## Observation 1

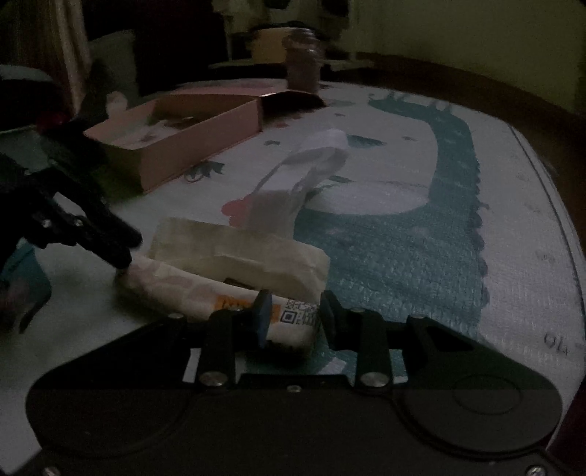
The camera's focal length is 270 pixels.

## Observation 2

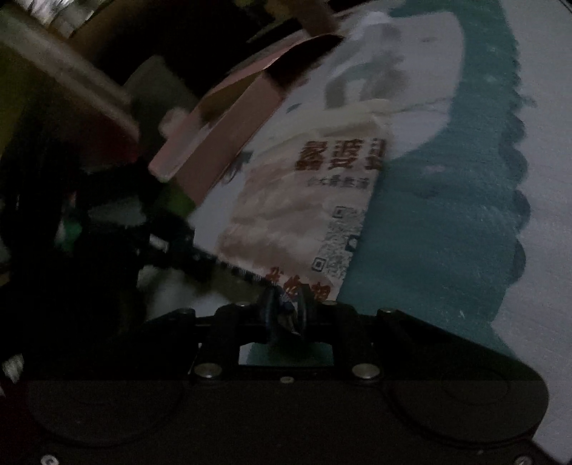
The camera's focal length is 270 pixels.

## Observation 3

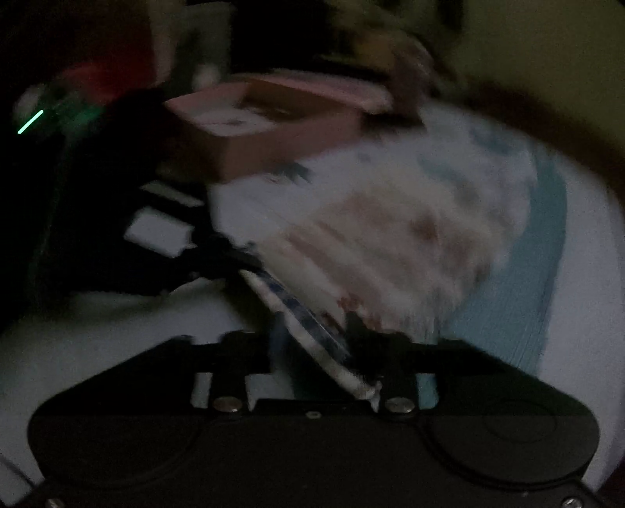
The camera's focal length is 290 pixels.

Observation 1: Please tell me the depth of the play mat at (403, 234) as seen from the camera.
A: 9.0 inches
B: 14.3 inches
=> A
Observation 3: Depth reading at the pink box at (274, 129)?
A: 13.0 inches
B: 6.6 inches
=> A
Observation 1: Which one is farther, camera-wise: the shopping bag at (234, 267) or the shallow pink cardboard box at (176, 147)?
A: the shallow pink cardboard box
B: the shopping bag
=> A
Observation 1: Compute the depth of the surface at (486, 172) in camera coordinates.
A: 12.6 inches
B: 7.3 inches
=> A
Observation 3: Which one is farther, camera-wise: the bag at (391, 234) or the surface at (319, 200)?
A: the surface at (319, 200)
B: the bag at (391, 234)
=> A
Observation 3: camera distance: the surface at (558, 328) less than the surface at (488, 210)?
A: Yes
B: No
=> A
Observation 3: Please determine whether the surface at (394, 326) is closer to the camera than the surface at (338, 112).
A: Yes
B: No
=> A
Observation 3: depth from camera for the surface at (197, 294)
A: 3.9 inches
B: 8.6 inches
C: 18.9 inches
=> B
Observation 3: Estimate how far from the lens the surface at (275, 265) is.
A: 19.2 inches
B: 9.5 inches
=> B
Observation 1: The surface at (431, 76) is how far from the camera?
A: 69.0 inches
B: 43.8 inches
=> B
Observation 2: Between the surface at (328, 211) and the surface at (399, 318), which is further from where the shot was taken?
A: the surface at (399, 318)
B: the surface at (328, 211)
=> B
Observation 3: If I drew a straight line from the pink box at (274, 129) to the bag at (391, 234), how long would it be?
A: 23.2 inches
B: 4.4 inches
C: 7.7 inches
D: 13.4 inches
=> C
